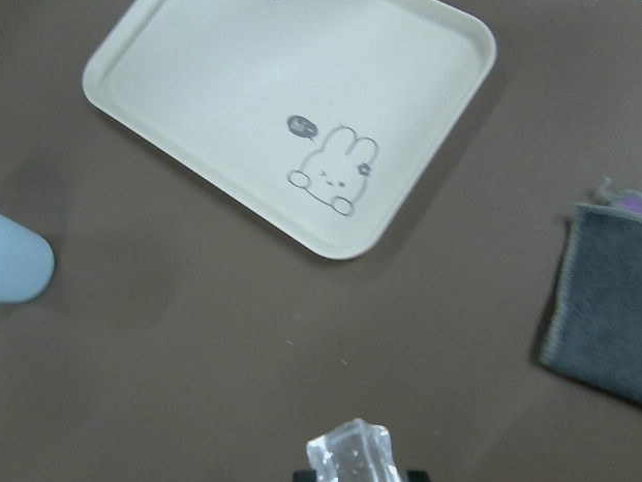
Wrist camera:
### the surface at (75,140) or the surface at (100,361) nearer to camera
The surface at (100,361).

### From this vantage point, how far off is the surface at (494,199)?
34.7 cm.

### How far away does the surface at (22,5) sit from the point where this was shot?
48.0 cm.

### how about the surface at (83,270), is it farther than 90 cm from the camera
No.

